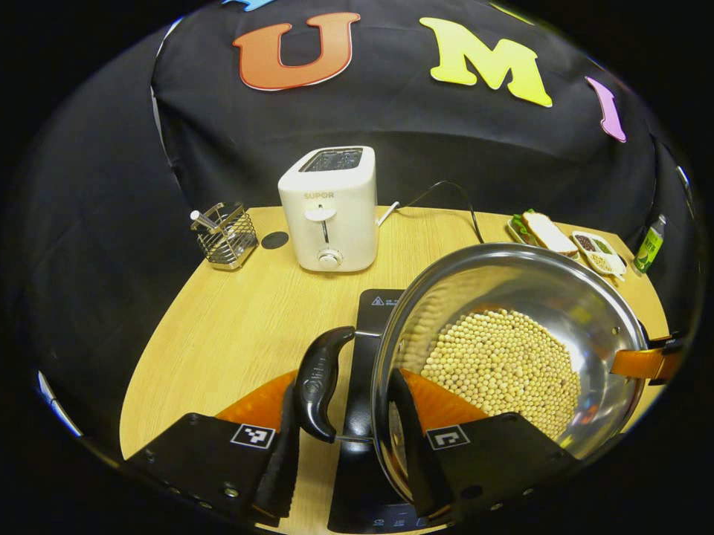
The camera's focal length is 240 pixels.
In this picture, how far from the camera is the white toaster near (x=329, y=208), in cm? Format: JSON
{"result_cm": 28.5}

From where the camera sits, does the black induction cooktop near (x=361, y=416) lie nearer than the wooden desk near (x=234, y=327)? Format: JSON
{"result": true}

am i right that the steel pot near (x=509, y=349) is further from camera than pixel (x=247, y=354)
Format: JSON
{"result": false}

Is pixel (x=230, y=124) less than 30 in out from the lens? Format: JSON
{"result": true}

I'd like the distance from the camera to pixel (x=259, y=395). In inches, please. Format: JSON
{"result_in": 3.9}

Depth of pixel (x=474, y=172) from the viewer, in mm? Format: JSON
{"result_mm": 521}

